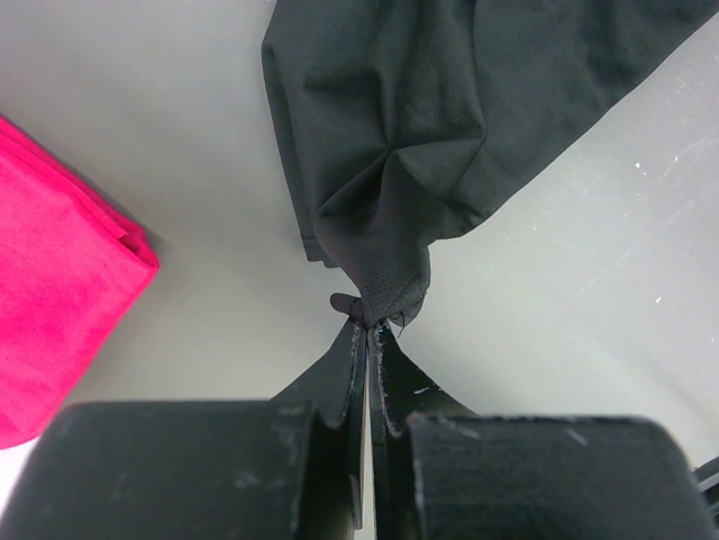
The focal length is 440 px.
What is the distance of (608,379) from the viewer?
0.315 m

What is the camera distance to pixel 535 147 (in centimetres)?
25.4

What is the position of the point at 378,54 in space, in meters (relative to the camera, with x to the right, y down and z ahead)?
(0.007, -0.118, 0.239)

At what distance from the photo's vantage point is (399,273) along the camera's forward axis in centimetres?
16.3

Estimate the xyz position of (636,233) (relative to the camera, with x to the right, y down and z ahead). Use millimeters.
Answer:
(170, -23, 273)

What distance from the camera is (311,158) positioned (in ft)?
0.833

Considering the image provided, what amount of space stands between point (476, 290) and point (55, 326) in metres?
0.287

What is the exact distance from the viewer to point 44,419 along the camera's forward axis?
33.6cm

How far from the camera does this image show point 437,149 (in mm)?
254

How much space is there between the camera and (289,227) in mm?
287

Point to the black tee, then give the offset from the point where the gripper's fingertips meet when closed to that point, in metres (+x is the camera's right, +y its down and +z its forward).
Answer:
(449, 114), offset (0.047, -0.108, 0.099)

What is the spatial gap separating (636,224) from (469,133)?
12.2cm

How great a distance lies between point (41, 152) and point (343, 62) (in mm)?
200

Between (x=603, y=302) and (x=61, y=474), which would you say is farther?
(x=603, y=302)

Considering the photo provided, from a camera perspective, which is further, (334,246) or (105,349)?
(105,349)

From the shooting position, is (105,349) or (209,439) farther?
(105,349)

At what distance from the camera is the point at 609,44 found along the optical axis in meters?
0.228

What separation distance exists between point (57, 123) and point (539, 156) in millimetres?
297
